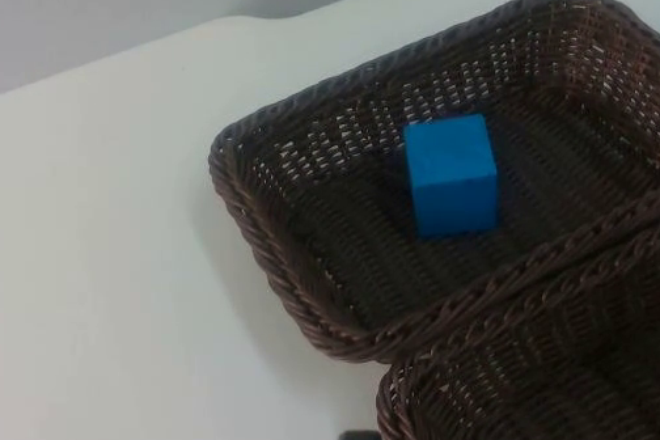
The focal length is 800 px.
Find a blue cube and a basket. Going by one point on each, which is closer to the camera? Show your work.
Blue cube: pixel (452, 174), depth ≈ 46.1 cm
Basket: pixel (613, 131), depth ≈ 54.5 cm
Compare the depths: 46.1 < 54.5
Closer to the camera: blue cube
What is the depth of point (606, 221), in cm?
43.7
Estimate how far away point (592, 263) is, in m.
0.43
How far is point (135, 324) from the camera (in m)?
0.50
